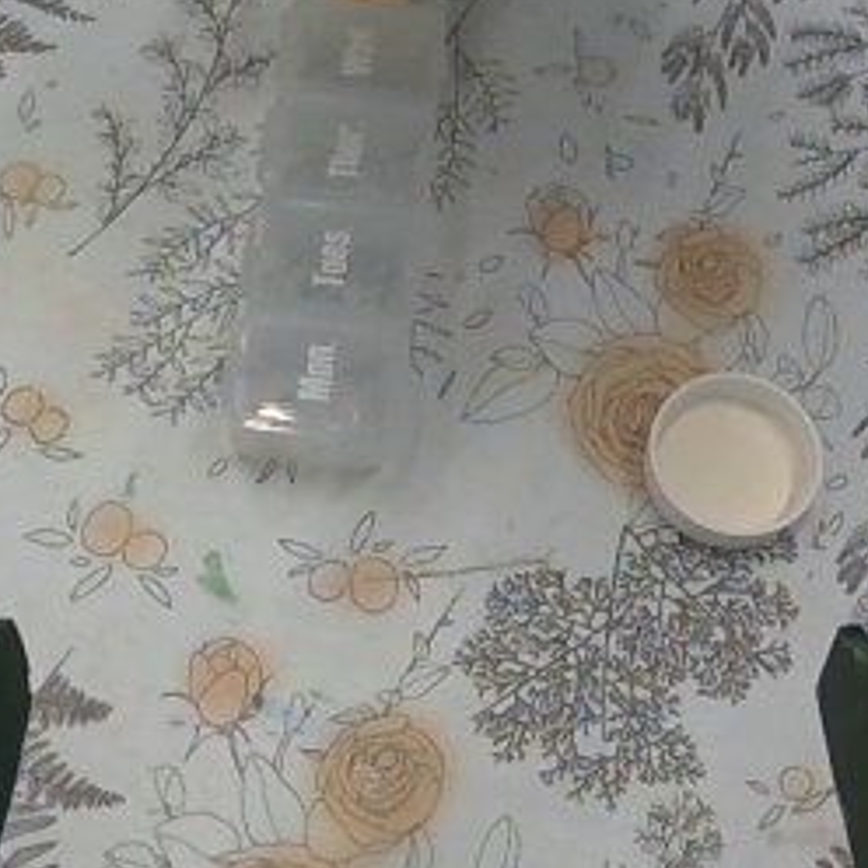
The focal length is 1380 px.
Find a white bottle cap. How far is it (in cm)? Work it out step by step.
Position in the image: (736, 460)
Edge pixels: (645, 460), (820, 460)
Span in the image = 820 - 645 = 175 px
True span ≈ 4.1 cm
Depth = focal length · true span / span in the image = 1380 · 4.1 / 175 = 32.3 cm
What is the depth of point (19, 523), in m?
0.306
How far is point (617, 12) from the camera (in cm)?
36.4
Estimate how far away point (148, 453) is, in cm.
31.4
